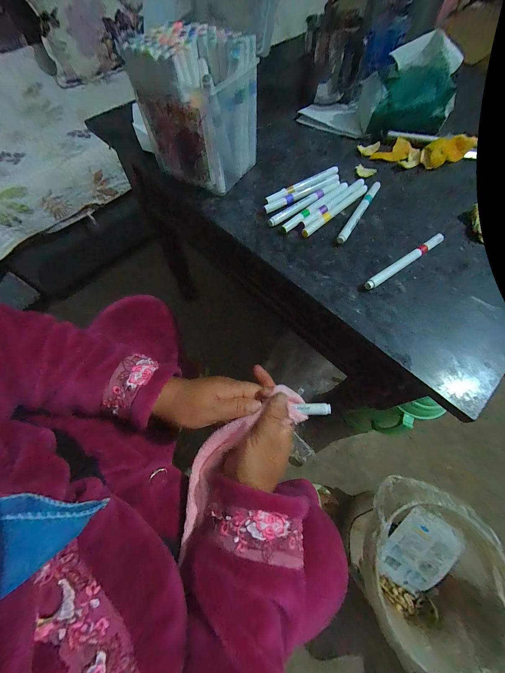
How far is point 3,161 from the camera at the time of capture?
2.334 feet

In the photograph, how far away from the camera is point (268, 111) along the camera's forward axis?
487 mm

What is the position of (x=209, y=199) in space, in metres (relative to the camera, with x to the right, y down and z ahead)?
(-0.065, -0.210, 0.365)

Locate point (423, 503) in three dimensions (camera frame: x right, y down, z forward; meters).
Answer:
(0.355, 0.348, 0.494)

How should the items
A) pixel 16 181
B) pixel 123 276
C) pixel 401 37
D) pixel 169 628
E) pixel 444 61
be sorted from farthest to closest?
pixel 123 276 > pixel 16 181 > pixel 401 37 > pixel 444 61 > pixel 169 628

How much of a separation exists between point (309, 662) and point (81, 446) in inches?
31.44

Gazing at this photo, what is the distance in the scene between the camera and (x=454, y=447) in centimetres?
73.4

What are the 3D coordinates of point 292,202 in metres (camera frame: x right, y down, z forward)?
(0.059, -0.197, 0.349)

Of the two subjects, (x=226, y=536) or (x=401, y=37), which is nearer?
(x=226, y=536)

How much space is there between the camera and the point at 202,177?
357 millimetres

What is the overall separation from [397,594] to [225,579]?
0.600 metres

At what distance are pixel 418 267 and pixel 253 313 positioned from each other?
80.5 centimetres

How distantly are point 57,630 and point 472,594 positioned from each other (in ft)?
2.583

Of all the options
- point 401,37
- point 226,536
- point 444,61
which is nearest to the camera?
point 226,536

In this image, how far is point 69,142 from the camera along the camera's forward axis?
73.7cm

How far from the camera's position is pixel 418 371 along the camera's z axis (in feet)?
0.813

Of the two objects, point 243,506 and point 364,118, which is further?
point 364,118

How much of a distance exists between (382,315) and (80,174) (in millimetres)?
966

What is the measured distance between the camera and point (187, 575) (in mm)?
240

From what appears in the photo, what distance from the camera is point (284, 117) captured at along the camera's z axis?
0.486 m

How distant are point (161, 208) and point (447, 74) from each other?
0.531m

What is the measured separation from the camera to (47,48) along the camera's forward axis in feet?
2.849

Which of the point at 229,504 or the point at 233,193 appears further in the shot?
the point at 233,193
